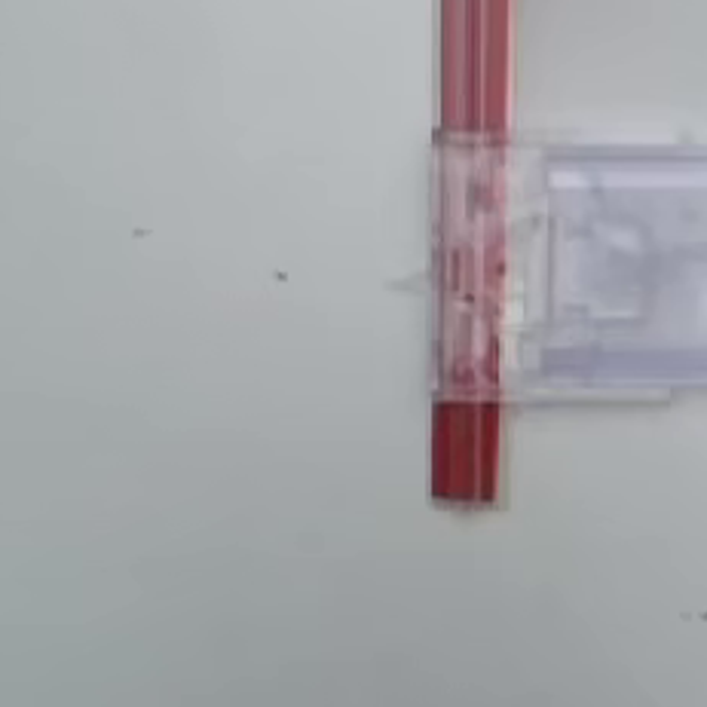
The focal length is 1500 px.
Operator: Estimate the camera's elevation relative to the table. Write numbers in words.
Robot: Twenty-three centimetres.
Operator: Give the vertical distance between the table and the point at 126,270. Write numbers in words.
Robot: Zero centimetres.
